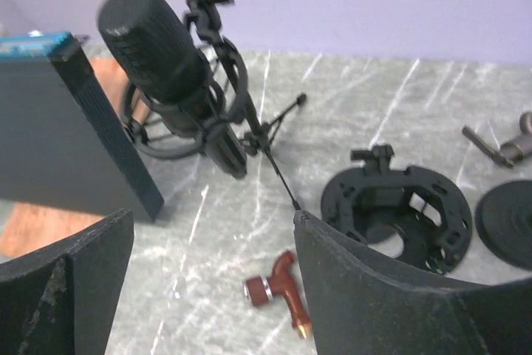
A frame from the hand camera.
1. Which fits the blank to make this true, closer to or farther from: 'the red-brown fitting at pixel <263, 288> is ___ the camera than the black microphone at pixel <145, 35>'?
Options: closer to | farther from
farther from
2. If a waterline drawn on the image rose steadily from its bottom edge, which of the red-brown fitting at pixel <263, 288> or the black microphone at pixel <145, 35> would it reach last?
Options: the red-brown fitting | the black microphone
the black microphone
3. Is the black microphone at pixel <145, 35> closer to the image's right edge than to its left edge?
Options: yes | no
no
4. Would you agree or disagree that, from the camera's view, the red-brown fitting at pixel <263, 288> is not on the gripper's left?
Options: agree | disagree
agree
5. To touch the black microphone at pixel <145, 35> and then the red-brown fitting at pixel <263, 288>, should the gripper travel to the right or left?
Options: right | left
right
